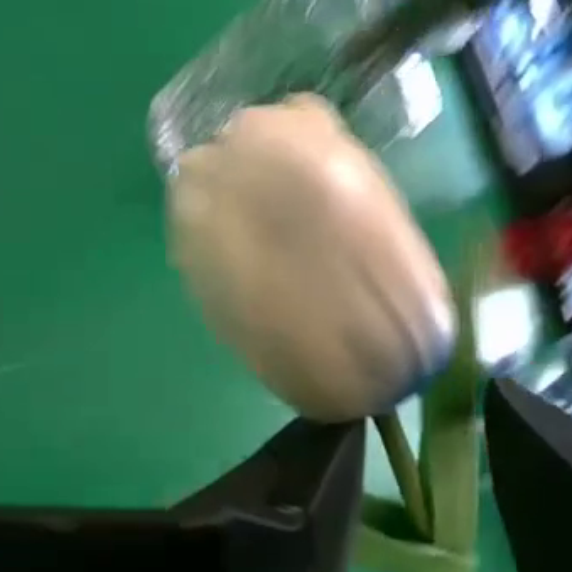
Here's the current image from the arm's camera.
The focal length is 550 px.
(1) How far laterally do the gripper fingers have to travel to be aligned with the bud at <304, 287>? Tell me briefly.
Solution: 2 centimeters to the left.
(2) How far above or below the gripper's pointing line is the bud at <304, 287> in the wrist camera image? Answer in a sentence.
Solution: The bud at <304, 287> is 3 centimeters up.
(3) What distance separates the bud at <304, 287> from the camera? Answer in a sentence.
Solution: It's 8 centimeters away.
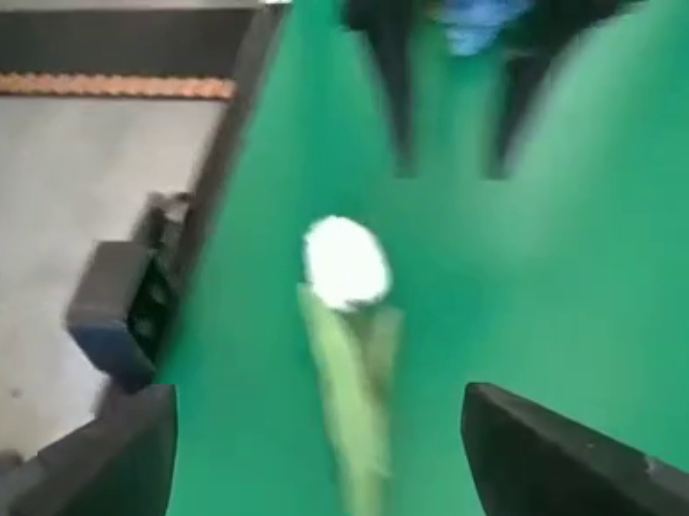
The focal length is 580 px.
(4) How far laterally do the gripper fingers have to travel to be aligned with the stem at <355, 419>? Tell me briefly.
Solution: 3 centimeters to the right.
(5) How far above or below the gripper's pointing line is the stem at <355, 419> in the wrist camera image? Answer in a sentence.
Solution: The stem at <355, 419> is 7 centimeters down.
(6) What distance separates the bud at <346, 260> from the camera? Answer in a sentence.
Solution: It's 27 centimeters away.
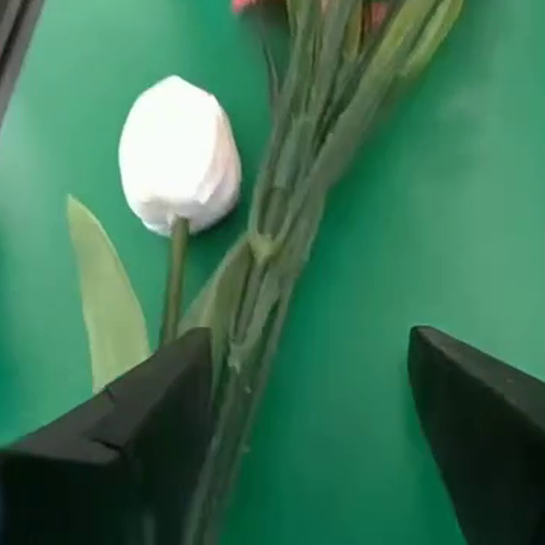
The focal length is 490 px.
(7) How far laterally do the gripper fingers have to travel to be aligned with the white bud at <179, 152>? Tell me briefly.
Solution: 3 centimeters to the left.
(8) How far above or below the gripper's pointing line is the white bud at <179, 152> in the wrist camera image? Answer in a sentence.
Solution: The white bud at <179, 152> is 4 centimeters up.
(9) What distance separates the white bud at <179, 152> from the camera? Answer in a sentence.
Solution: It's 13 centimeters away.
